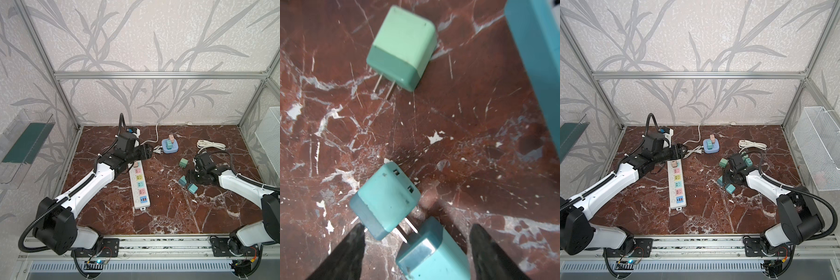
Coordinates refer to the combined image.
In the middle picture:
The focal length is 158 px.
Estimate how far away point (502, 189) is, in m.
0.129
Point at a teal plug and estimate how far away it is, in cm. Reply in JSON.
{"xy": [433, 256], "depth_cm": 11.6}
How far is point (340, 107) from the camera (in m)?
0.162
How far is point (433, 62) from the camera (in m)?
0.139
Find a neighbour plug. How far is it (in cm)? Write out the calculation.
Position in the image: (389, 201)
Edges: (366, 182), (403, 219)
Apparent span = √((403 − 366)² + (219 − 182)²) = 52 px
True span ≈ 4.0 cm
Depth = focal length × true span ÷ apparent span = 158 × 4.0 ÷ 52 = 12.2 cm
